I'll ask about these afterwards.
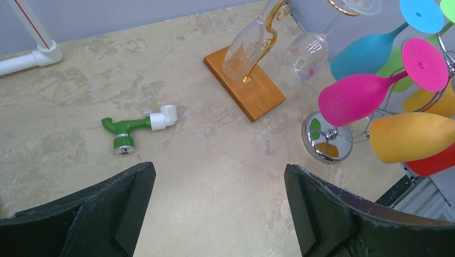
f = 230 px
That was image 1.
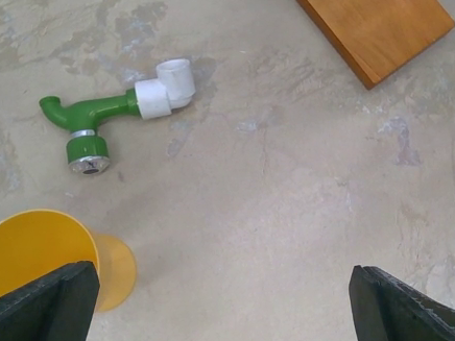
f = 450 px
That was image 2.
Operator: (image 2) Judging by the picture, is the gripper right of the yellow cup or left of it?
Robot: right
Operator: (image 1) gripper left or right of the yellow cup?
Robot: left
